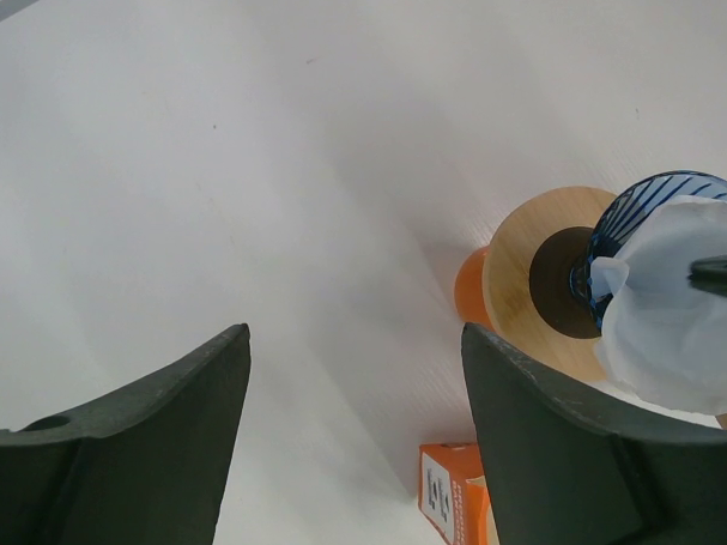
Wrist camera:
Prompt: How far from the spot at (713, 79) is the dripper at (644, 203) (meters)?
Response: 0.376 meters

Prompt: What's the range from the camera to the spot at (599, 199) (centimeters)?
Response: 29.0 centimeters

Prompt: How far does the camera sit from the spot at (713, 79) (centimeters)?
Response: 46.2 centimeters

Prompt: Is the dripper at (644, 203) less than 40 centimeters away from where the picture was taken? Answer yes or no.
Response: yes

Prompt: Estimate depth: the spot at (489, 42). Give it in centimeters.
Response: 44.4 centimeters

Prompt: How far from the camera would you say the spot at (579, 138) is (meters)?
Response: 0.444 meters

